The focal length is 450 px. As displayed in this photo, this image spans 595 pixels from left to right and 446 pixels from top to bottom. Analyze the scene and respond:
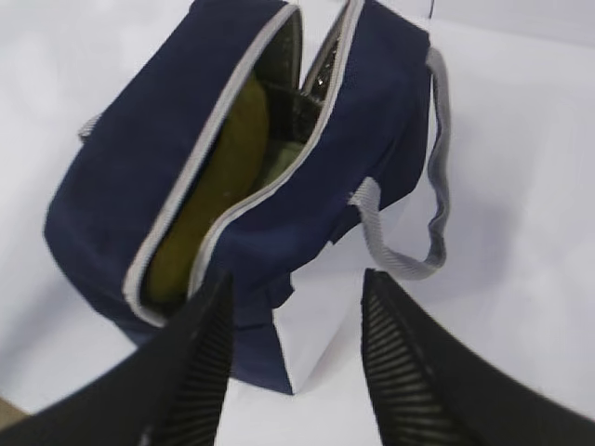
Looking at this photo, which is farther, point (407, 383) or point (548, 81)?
point (548, 81)

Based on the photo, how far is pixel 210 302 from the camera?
0.10 m

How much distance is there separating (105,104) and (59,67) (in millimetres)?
110

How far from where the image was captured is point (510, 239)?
411 millimetres

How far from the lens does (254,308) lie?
271 mm

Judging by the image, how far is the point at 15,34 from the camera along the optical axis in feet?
2.14

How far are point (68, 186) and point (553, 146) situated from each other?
43.8 centimetres

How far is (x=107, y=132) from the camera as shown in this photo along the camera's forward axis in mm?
232

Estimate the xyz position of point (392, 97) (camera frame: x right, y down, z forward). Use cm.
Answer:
(5.3, -6.2, 25.9)

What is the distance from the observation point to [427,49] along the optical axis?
286mm

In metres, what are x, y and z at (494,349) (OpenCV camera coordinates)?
(0.152, 0.113, 0.360)

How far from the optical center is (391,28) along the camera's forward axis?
28.3 cm

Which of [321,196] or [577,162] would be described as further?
[577,162]

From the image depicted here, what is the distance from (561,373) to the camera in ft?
1.14

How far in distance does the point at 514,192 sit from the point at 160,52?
34.2cm

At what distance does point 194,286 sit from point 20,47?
0.57 meters

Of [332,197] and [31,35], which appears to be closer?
[332,197]

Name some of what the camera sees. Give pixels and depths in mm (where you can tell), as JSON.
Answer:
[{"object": "banana", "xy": [210, 195]}, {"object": "unzipped lunch bag", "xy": [280, 195], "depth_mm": 248}]
